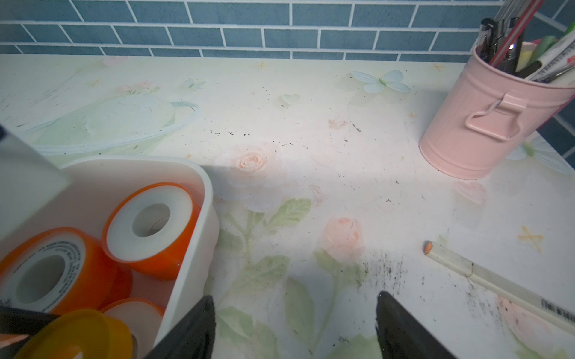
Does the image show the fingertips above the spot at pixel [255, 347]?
yes
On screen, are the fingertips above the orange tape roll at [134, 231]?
no
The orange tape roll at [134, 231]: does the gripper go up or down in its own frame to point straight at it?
down
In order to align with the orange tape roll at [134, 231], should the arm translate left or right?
left
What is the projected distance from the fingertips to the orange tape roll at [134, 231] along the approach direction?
around 7.4 centimeters
